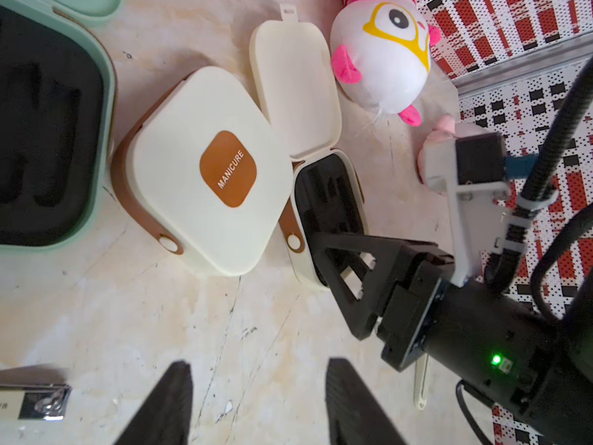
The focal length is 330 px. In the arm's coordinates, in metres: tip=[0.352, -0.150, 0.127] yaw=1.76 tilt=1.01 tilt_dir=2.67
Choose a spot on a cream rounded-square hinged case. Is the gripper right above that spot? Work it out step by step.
Cream rounded-square hinged case: at (201, 169)
Where the gripper would land: (107, 337)
Offset right in the picture ≈ 0.032 m
Offset up in the picture ≈ 0.083 m
Picture right, in the arm's axes = (cos(yaw), sin(yaw)) = (cos(1.76), sin(1.76)) = (-0.188, 0.982)
Picture up, in the arm's axes = (-sin(yaw), cos(yaw)) = (-0.982, -0.188)
Move = offset right × picture right + offset up × picture up = 0.032 × (-0.188, 0.982) + 0.083 × (-0.982, -0.188) = (-0.088, 0.016) m
New position = tip + move = (0.352, -0.150) + (-0.088, 0.016) = (0.264, -0.134) m
Distance to move = √((-0.088)² + 0.016²) = 0.089 m
Lined up (within 0.02 m)? 0.089 ≥ 0.02, so no
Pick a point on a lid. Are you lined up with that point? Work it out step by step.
Lid: at (297, 91)
Where the gripper would land: (107, 337)
Offset right in the picture ≈ 0.146 m
Offset up in the picture ≈ 0.184 m
Picture right, in the arm's axes = (cos(yaw), sin(yaw)) = (cos(1.76), sin(1.76)) = (-0.188, 0.982)
Picture up, in the arm's axes = (-sin(yaw), cos(yaw)) = (-0.982, -0.188)
Move = offset right × picture right + offset up × picture up = 0.146 × (-0.188, 0.982) + 0.184 × (-0.982, -0.188) = (-0.208, 0.109) m
New position = tip + move = (0.352, -0.150) + (-0.208, 0.109) = (0.144, -0.041) m
Distance to move = √((-0.208)² + 0.109²) = 0.235 m
Lined up (within 0.02 m)? 0.235 ≥ 0.02, so no
